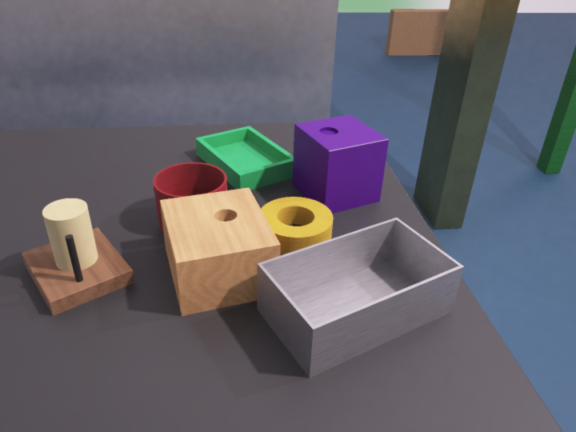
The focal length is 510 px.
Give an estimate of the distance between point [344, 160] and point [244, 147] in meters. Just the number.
0.16

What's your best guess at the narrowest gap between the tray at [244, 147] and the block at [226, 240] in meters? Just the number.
0.07

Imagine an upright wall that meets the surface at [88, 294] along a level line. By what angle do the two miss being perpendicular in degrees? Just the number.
90

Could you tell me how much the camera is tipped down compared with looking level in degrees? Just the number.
33

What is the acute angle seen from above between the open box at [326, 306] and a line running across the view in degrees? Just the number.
30

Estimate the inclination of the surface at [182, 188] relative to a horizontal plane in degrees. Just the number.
89

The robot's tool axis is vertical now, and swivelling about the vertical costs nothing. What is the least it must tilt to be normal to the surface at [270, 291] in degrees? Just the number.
90

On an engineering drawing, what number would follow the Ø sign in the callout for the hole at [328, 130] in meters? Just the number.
0.02

